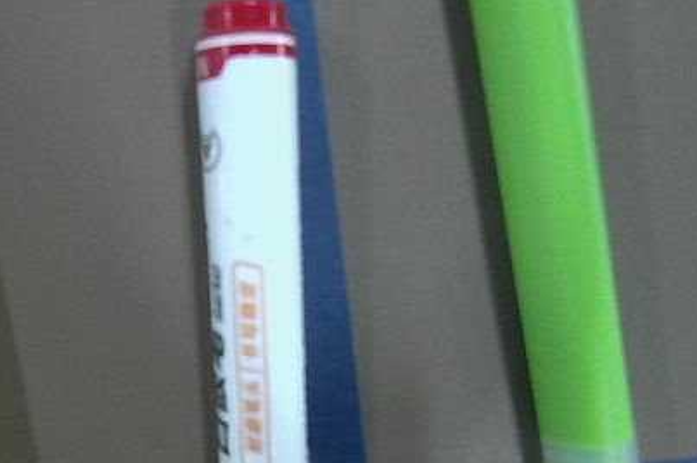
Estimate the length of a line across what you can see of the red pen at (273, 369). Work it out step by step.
Physical span ≈ 1.5 cm
Edge pixels: (214, 371), (305, 368)
Span in the image = √((305 - 214)² + (371 - 368)²) = 91 px
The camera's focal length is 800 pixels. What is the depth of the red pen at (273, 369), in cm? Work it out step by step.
Distance = focal length · physical span / span in the image = 800 · 1.5 / 91 = 13.2 cm
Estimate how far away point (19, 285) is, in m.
0.14
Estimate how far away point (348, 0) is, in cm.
13.2
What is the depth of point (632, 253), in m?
0.14
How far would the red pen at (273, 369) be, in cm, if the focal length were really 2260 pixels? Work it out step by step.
Distance = focal length · physical span / span in the image = 2260 · 1.5 / 91 = 37.3 cm
